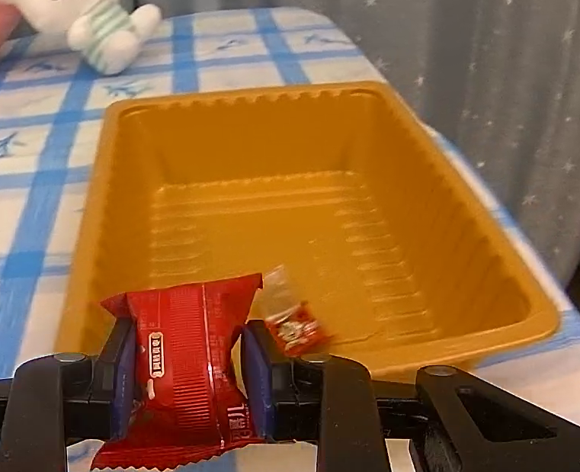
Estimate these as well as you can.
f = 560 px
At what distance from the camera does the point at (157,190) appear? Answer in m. Somewhere near 0.412 metres.
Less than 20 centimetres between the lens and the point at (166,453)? yes
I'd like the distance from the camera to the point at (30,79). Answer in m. The point at (30,79) sits about 0.598 metres away.
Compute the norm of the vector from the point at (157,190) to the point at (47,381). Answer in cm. Close to 34.0 centimetres.
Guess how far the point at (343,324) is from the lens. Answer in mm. It's 317 millimetres away.
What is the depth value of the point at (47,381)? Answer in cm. The depth is 8.2 centimetres.
